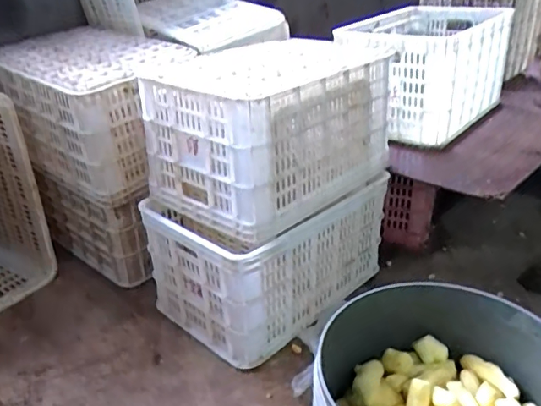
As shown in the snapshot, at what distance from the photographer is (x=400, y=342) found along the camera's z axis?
714 millimetres

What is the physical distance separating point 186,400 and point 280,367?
0.208 meters

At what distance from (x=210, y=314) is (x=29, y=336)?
48.3 cm

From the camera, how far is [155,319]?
1197 mm

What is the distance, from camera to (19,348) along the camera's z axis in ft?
3.849

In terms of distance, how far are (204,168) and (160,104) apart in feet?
0.540

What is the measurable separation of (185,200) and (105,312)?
0.401 m

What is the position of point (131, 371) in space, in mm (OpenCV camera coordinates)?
(-291, 352, 1048)

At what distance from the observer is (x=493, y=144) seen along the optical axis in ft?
4.488

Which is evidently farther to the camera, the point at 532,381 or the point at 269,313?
the point at 269,313

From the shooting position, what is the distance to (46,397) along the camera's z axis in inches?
39.45

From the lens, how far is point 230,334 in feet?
3.463

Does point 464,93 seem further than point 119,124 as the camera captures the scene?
Yes

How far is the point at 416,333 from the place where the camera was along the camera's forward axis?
71.1cm

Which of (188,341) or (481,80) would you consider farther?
(481,80)

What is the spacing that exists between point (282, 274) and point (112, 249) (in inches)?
20.05

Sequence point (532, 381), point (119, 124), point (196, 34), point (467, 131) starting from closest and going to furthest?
point (532, 381) → point (119, 124) → point (196, 34) → point (467, 131)

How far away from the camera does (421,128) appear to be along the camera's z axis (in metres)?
1.352

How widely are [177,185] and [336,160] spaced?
0.352 m

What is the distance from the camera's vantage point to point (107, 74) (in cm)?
113.4

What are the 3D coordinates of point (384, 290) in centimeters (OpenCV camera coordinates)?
(15.7, 12.1, 69.2)

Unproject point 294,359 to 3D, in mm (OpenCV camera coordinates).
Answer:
(52, 340, 1087)

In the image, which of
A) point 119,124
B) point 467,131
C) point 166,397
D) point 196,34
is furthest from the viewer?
point 467,131
